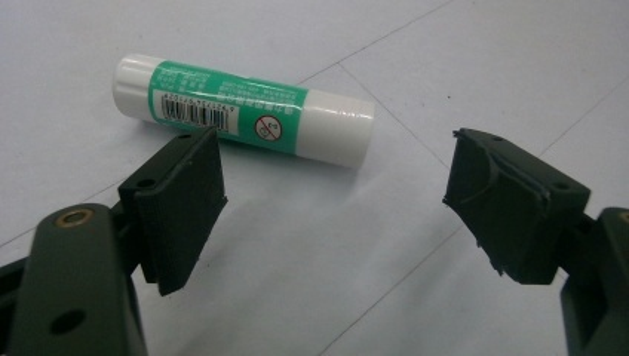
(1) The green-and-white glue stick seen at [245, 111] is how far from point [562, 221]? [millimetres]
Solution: 97 millimeters or so.
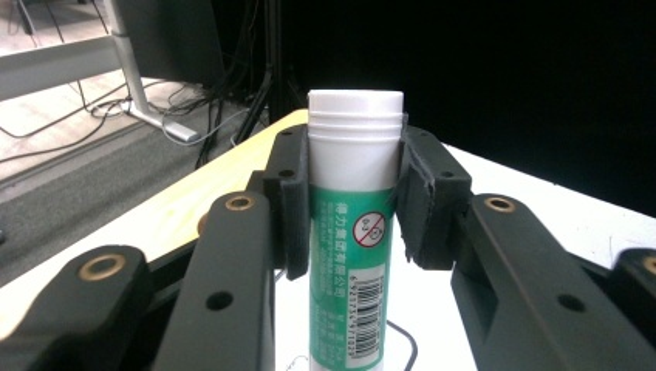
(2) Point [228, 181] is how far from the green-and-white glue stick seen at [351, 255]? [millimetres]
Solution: 293 millimeters or so.
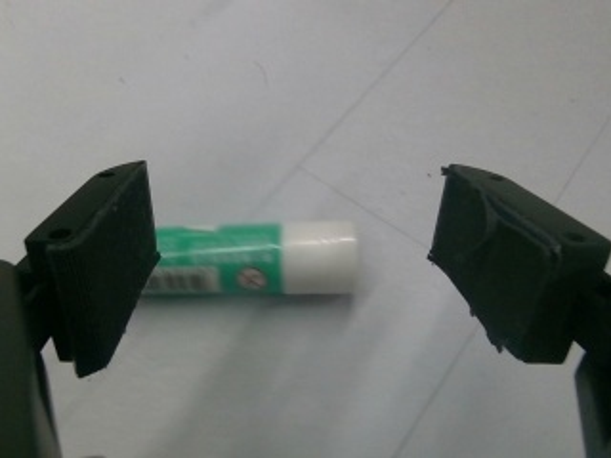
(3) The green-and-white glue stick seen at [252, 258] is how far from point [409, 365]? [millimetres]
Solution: 65 millimeters or so.
